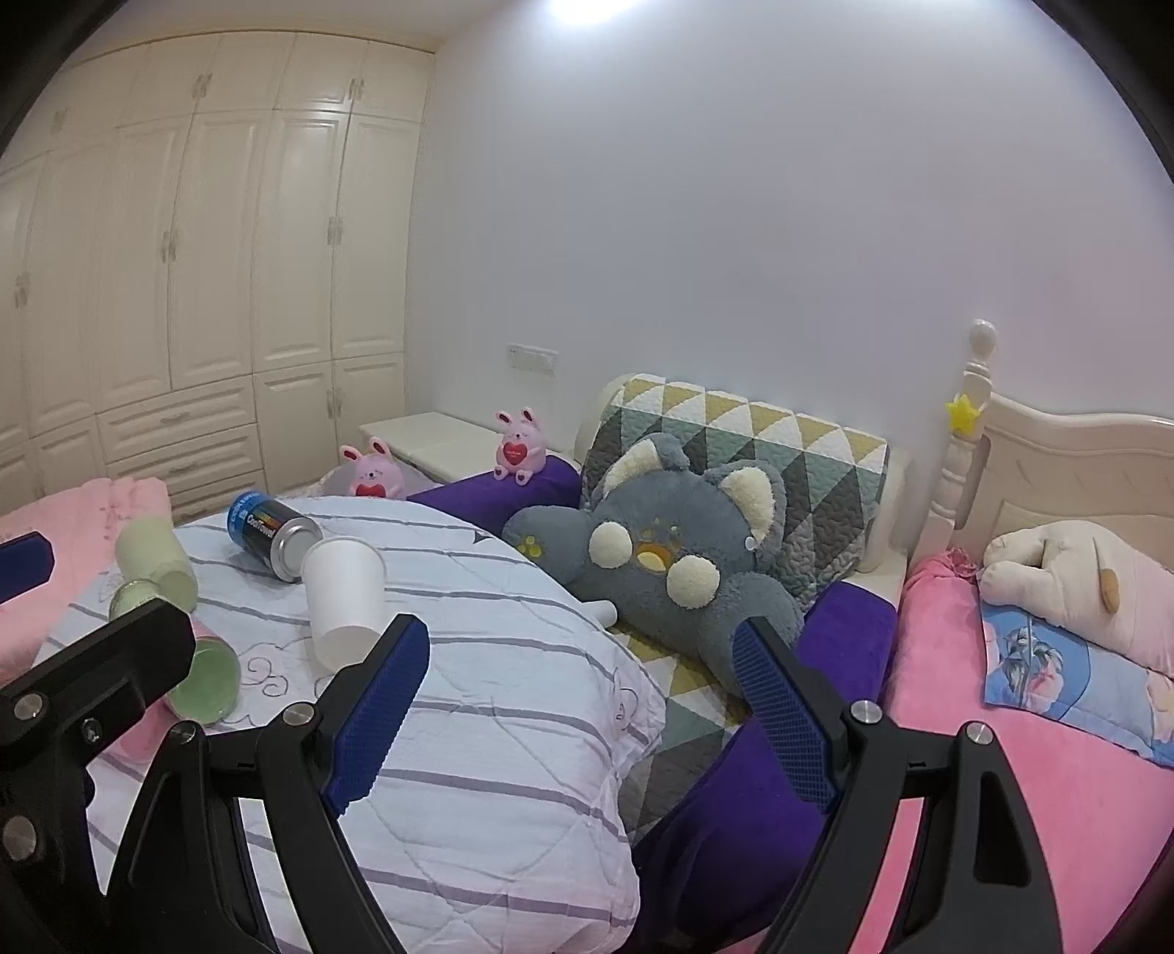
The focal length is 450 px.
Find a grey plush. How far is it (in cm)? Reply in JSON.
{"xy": [670, 508], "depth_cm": 82.6}
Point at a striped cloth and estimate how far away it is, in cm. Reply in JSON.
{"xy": [486, 839], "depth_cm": 18.0}
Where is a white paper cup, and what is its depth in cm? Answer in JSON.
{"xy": [340, 568], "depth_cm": 29.5}
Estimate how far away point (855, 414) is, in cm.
84.1
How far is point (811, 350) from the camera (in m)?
0.87
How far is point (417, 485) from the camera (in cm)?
131.7
